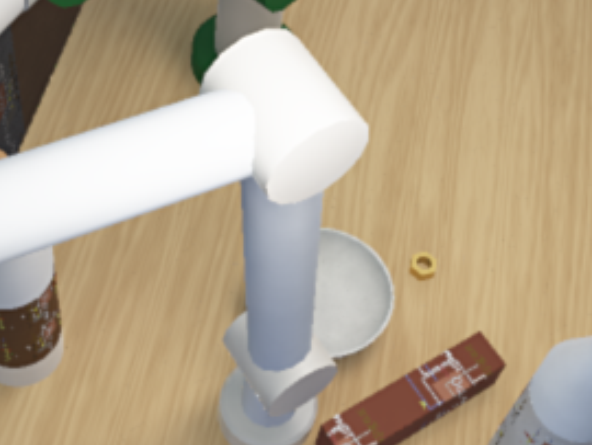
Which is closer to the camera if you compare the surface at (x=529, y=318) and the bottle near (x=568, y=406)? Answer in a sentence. Comparing how far the surface at (x=529, y=318) and the bottle near (x=568, y=406) are from the camera, the nearer is the bottle near (x=568, y=406).
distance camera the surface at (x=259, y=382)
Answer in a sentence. Measured from the camera, the surface at (x=259, y=382) is 90.6 centimeters away.
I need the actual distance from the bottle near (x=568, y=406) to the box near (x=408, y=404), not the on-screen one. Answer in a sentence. A straight line from the bottle near (x=568, y=406) to the box near (x=408, y=404) would be 18.6 centimeters long.
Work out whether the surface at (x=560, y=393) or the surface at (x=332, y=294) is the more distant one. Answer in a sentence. Between the surface at (x=560, y=393) and the surface at (x=332, y=294), the one lying at greater depth is the surface at (x=332, y=294).
